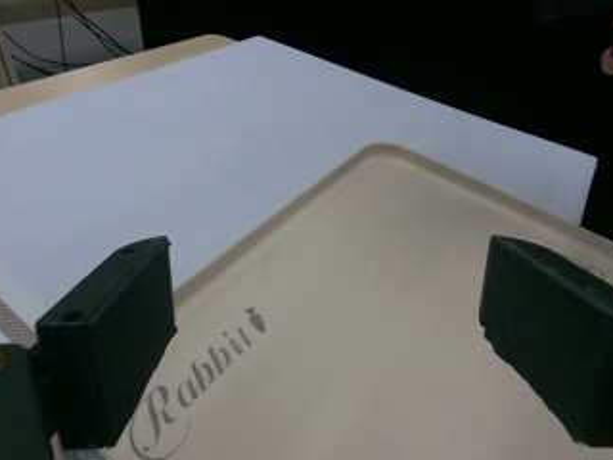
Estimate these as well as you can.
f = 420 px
- How far do you reckon the surface at (380, 374) is from the surface at (311, 58)?
a: 36.2 inches
b: 112.4 inches
c: 20.6 inches
d: 63.8 inches
- c: 20.6 inches
- Is the distance from the camera to the surface at (345, 60) greater than the distance to the surface at (50, 60)?
a: No
b: Yes
- a: No
- Need the closer of the surface at (69, 85) and the surface at (31, 119) to the camera.
a: the surface at (31, 119)
b: the surface at (69, 85)
- a: the surface at (31, 119)
- How far from the surface at (31, 119) is the surface at (345, 60)?
a: 33.0 inches
b: 16.0 inches
- a: 33.0 inches
- camera distance: the surface at (311, 58) less than the surface at (435, 409)?
a: No
b: Yes
- a: No
